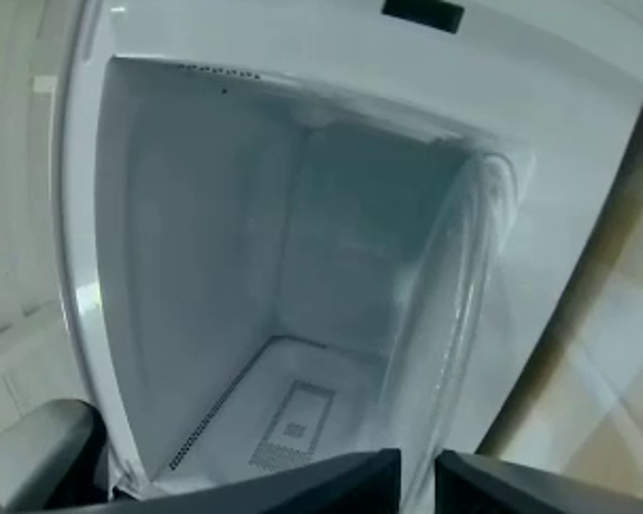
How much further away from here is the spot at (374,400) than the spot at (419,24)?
About 10.9 inches
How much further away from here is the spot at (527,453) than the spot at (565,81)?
About 1.2 inches
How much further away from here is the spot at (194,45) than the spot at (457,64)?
About 0.9 inches
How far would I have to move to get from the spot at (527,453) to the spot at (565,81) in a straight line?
About 6.5 inches
